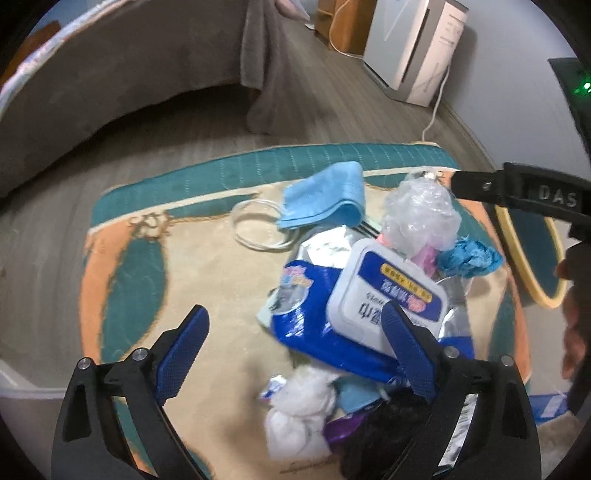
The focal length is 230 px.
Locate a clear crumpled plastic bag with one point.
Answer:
(421, 210)

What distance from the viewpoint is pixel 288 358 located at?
16.4cm

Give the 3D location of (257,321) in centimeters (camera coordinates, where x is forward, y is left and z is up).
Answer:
(17.5, 3.1, -6.2)

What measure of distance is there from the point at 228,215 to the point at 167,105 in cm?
81.1

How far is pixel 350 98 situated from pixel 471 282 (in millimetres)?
820

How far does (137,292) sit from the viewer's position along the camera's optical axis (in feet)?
0.556

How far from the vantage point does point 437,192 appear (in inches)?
7.25

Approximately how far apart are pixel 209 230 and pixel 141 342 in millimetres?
123

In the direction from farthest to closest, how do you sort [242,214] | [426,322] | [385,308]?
[242,214], [426,322], [385,308]

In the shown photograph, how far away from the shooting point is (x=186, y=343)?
82 mm

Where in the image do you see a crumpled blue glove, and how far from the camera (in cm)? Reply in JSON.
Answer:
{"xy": [469, 258], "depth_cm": 16.3}

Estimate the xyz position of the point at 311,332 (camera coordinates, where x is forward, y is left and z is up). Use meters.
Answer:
(0.117, -0.008, -0.048)

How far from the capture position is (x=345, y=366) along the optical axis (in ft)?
0.372

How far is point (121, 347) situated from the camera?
0.477 feet

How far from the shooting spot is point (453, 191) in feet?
0.434

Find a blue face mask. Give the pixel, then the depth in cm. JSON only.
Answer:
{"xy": [325, 195], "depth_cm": 17.5}

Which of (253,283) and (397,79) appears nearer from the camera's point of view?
(253,283)

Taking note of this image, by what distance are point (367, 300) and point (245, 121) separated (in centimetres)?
67.4

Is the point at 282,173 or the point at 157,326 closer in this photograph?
the point at 157,326

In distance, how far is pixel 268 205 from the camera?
21.4cm
